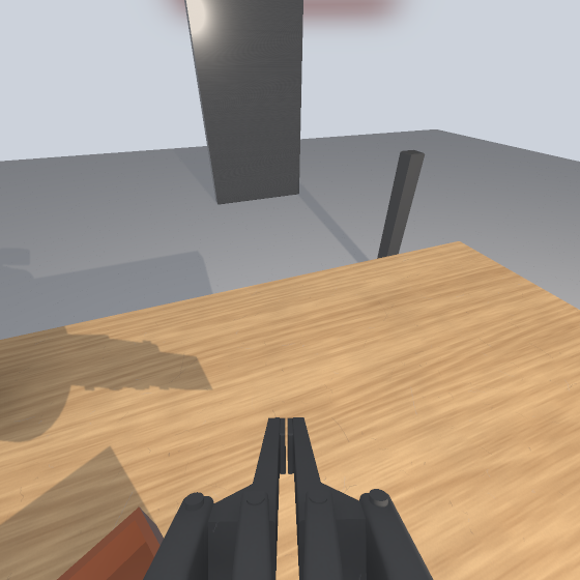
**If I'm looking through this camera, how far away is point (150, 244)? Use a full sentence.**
Point (150, 244) lies at roughly 178 centimetres from the camera.

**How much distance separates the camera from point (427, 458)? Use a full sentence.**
Point (427, 458) lies at roughly 16 centimetres from the camera.

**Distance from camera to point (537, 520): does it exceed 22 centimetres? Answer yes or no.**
No

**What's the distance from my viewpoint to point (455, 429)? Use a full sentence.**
Point (455, 429) is at a depth of 18 centimetres.

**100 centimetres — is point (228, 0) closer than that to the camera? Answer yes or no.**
No

